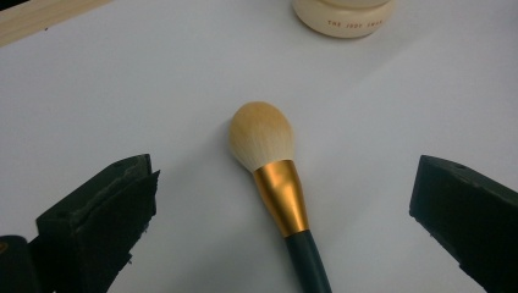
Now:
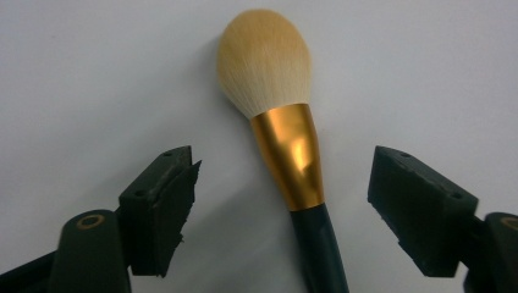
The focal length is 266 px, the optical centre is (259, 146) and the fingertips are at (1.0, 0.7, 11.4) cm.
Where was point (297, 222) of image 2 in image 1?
[290, 246]
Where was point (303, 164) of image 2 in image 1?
[292, 201]
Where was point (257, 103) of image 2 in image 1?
[257, 160]
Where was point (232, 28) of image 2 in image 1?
[239, 114]
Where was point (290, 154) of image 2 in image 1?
[282, 194]
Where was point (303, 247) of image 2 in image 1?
[296, 264]
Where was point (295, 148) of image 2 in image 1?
[285, 189]
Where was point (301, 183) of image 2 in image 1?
[291, 215]
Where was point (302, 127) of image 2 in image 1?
[289, 175]
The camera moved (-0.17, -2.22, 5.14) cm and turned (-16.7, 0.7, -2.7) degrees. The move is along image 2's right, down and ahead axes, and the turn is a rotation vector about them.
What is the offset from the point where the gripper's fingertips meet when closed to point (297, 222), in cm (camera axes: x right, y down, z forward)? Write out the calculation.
Same point in image 1: (290, 246)
Lens distortion: small
With the camera's turn undone = (290, 246) rotated by (16.7, -0.7, 2.7) degrees = (282, 165)
Disparity in y = 165 - 222 = -57 px
Pixels from centre = 165 - 146 = 19 px
Depth = (focal length * move down - pixels from centre * move ahead) / disparity = (266 * (-2.22) - 19 * 5.14) / (-57) = (-590.52 - 97.66) / (-57) = -688.18 / (-57) = 12.1 cm
Right of the camera = (x - centre x) * depth / focal length = (297 - 259) * 12.1 / 266 = 1.7 cm
Down from the camera = (y - centre y) * depth / focal length = (222 - 146) * 12.1 / 266 = 3.5 cm
From the fingertips = (right, down, depth) - fingertips = (1.7, 3.5, 12.1) - (1.0, 0.7, 11.4) = (0.7, 2.8, 0.7) cm
Between the fingers? no
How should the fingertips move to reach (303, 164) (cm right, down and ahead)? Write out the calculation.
Same point in image 1: (292, 201)
Lens distortion: small
With the camera's turn undone = (292, 201) rotated by (16.7, -0.7, 2.7) degrees = (287, 124)
Disparity in y = 124 - 164 = -40 px
Pixels from centre = 124 - 146 = -22 px
Depth = (focal length * move down - pixels from centre * move ahead) / disparity = (266 * (-2.22) - (-22) * 5.14) / (-40) = (-590.52 - (-113.08)) / (-40) = -477.44 / (-40) = 11.9 cm
Right of the camera = (x - centre x) * depth / focal length = (303 - 259) * 11.9 / 266 = 2.0 cm
Down from the camera = (y - centre y) * depth / focal length = (164 - 146) * 11.9 / 266 = 0.8 cm
From the fingertips = (right, down, depth) - fingertips = (2.0, 0.8, 11.9) - (1.0, 0.7, 11.4) = (1.0, 0.1, 0.5) cm
Between the fingers? maybe
